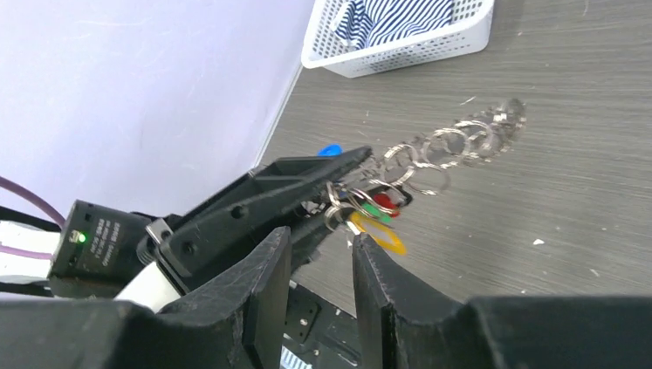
How far is point column 257, row 185 from me, looking through this camera? [millimetres] No need to be exact. Say it as you would aloud.
two hundred thirty-four millimetres
What's the depth to point column 650, row 17? [millimetres] No need to be exact. Say it as you would aloud.
four hundred sixty millimetres
Is point column 495, row 32 or point column 139, row 9 the nearer one?
point column 495, row 32
Could you work out the distance between point column 495, row 32 and point column 344, row 241? [millimetres] No need to be exact. Say it as you would aloud.
four hundred four millimetres
Guess how far point column 83, row 65 is from the lens. [millimetres] No need to be exact. Say it as you would aloud.
six hundred fifty-one millimetres
Work out how far point column 344, row 241 is from the camera's viewpoint. [millimetres] No need to be exact. Say it as you would aloud.
six hundred twenty-two millimetres
Tell me how far into the scene point column 381, row 61 sits, measured from the camera. [millimetres] No need to be exact. Say it as you would aloud.
six hundred fifty-one millimetres
